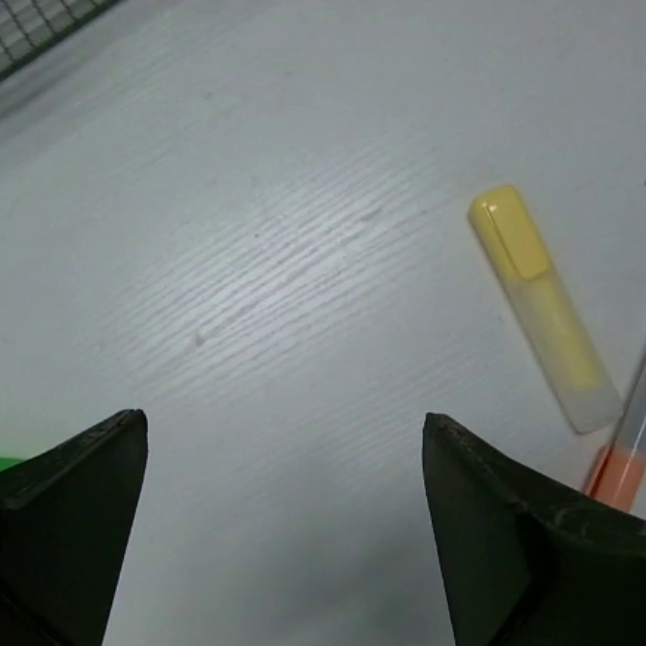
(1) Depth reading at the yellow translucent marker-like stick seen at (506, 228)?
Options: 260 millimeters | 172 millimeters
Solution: 260 millimeters
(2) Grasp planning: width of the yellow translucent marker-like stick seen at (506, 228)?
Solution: 24 millimeters.
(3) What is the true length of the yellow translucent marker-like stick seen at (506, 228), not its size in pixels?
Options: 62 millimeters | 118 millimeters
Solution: 118 millimeters
